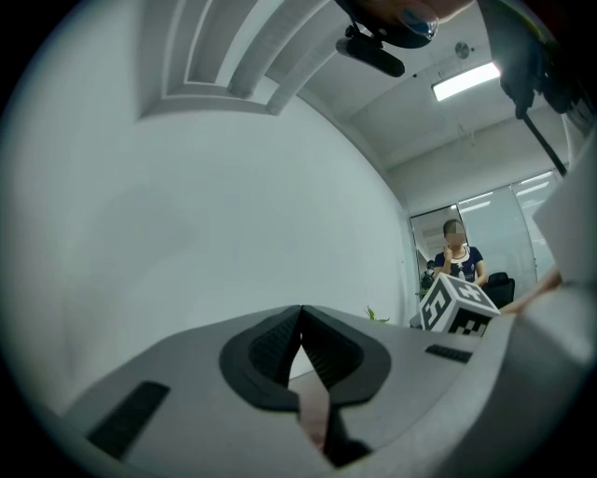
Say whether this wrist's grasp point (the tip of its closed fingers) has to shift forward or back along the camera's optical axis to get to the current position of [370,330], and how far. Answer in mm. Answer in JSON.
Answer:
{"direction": "back", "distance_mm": 42}

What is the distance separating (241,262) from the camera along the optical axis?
39.8cm

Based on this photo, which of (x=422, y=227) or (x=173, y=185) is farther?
(x=422, y=227)

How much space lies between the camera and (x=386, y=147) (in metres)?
2.008

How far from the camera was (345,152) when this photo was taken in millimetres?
1070

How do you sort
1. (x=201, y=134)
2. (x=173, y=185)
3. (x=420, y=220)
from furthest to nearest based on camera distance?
(x=420, y=220)
(x=201, y=134)
(x=173, y=185)

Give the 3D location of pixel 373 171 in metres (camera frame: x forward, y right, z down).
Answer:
(1.488, 0.897, -0.798)

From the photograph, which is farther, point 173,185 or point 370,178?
point 370,178

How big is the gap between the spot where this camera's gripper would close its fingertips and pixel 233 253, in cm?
34.4

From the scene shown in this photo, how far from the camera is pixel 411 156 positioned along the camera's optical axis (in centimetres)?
188.7

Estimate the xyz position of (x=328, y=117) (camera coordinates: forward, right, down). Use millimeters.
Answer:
(1424, 374, -1506)

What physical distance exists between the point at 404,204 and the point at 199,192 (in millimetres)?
2895

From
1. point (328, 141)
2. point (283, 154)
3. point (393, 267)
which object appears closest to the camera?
point (283, 154)

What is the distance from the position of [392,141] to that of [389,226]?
1.726 metres

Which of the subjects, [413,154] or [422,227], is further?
[422,227]

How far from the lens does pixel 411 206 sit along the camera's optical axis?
2073 mm

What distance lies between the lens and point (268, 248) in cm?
46.4

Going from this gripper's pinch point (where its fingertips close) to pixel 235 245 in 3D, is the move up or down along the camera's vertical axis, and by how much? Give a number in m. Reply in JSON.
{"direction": "up", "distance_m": 0.031}

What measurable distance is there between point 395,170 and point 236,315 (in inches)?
127.07

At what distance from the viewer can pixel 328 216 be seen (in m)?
0.708

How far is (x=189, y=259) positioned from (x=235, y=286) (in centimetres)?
14.6

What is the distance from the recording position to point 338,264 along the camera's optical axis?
26.67 inches

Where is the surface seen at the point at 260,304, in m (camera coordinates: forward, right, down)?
(0.406, -0.118, 0.209)

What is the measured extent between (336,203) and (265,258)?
1.739 ft

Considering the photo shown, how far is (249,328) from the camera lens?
71mm

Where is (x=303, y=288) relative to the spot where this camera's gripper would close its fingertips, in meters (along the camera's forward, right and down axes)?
(0.410, 0.010, 0.139)

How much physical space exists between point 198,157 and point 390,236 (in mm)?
1625
